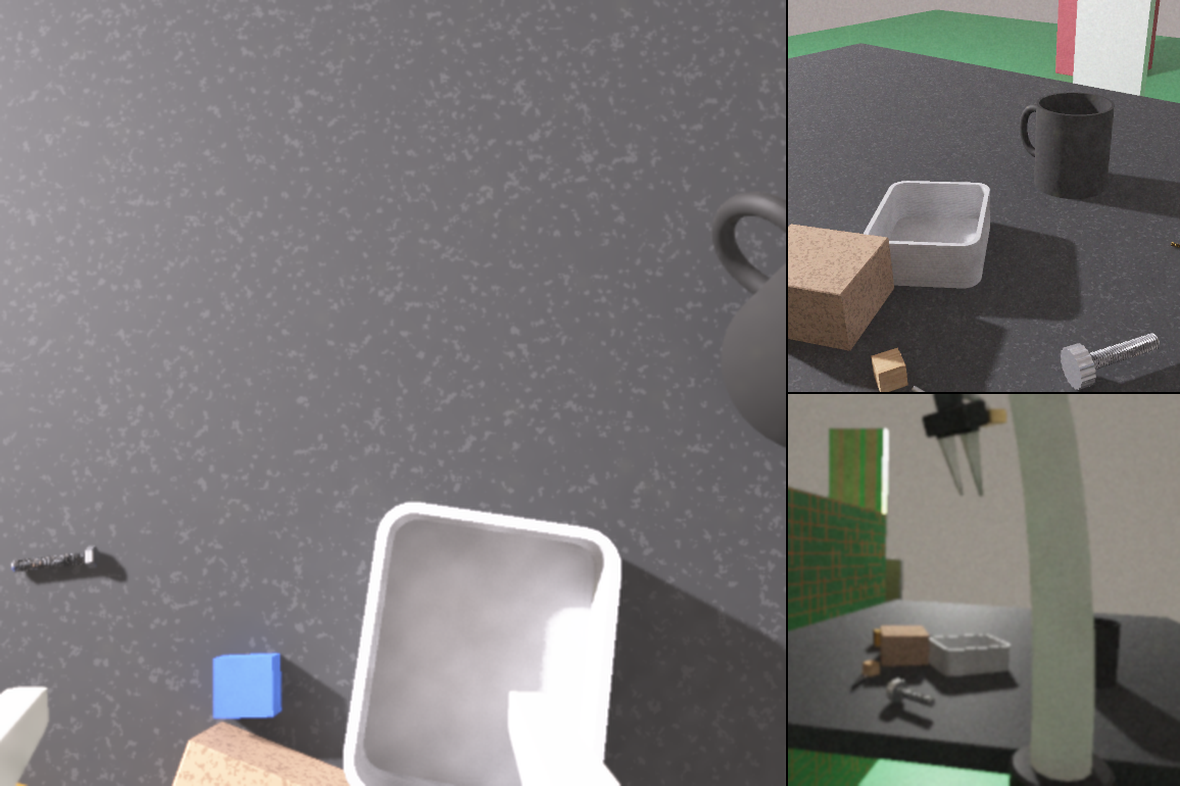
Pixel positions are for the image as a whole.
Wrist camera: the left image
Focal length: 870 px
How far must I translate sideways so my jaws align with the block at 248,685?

Left by 3.9 cm.

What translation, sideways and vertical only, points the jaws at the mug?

Right by 17.9 cm and up by 2.3 cm.

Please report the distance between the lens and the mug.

34.4 cm.

